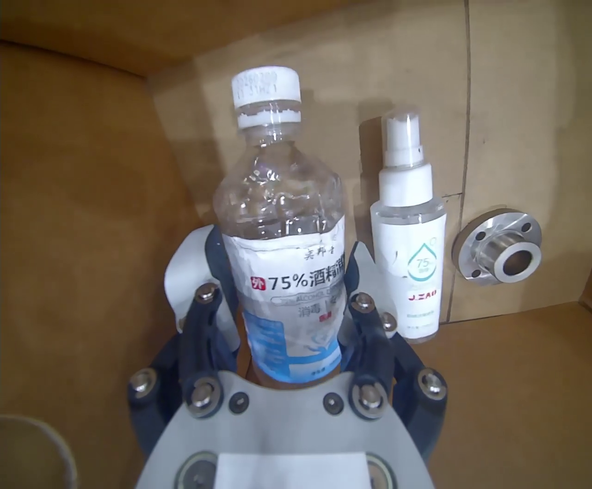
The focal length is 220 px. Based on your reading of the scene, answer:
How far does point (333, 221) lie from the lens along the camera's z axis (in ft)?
0.30

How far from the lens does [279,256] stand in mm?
91

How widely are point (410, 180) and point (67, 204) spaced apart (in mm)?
145

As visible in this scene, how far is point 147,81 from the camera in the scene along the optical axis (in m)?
0.12

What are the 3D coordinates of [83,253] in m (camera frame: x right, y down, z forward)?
(-0.076, 0.002, 0.078)

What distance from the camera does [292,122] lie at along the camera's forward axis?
0.09m

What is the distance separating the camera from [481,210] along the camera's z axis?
0.455 feet

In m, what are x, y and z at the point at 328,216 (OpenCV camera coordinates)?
(0.017, -0.013, 0.091)

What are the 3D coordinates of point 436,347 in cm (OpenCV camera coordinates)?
(11.5, 7.7, 16.5)

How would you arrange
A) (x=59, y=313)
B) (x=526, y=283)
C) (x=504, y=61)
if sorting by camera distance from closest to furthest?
(x=59, y=313), (x=504, y=61), (x=526, y=283)

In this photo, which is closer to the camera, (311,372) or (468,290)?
(311,372)

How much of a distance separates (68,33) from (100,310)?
10.0 centimetres

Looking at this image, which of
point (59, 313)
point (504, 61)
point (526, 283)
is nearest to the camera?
point (59, 313)

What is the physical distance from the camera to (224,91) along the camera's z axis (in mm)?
122

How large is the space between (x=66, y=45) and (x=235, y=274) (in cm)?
11.2

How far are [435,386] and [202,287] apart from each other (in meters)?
0.09

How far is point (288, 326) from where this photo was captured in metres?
0.10

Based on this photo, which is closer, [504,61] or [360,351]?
[360,351]

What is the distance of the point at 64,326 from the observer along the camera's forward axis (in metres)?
0.07

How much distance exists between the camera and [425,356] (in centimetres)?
16.1

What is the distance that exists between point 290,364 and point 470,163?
15.6 centimetres
